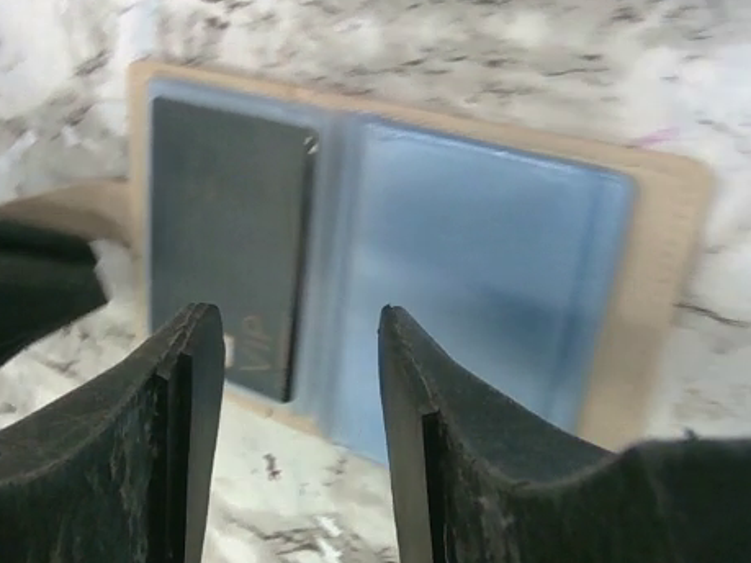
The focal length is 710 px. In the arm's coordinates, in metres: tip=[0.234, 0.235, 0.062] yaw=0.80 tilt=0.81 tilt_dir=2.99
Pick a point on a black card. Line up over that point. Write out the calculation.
Black card: at (229, 157)
Where the gripper would land: (390, 268)
Error right in the image ≈ -0.051 m
Error up in the image ≈ 0.026 m
Image right, in the arm's axes = (cos(yaw), sin(yaw)) = (cos(0.80), sin(0.80)) = (0.697, 0.717)
Image up, in the arm's axes = (-sin(yaw), cos(yaw)) = (-0.717, 0.697)
Move = error right * image right + error up * image up = -0.051 * (0.697, 0.717) + 0.026 * (-0.717, 0.697) = (-0.054, -0.018) m
Target = tip + move = (0.234, 0.235) + (-0.054, -0.018) = (0.180, 0.217) m
Distance to move = sqrt((-0.054)^2 + (-0.018)^2) = 0.057 m
Lined up before moving (within 0.02 m)? 0.057 >= 0.02, so no
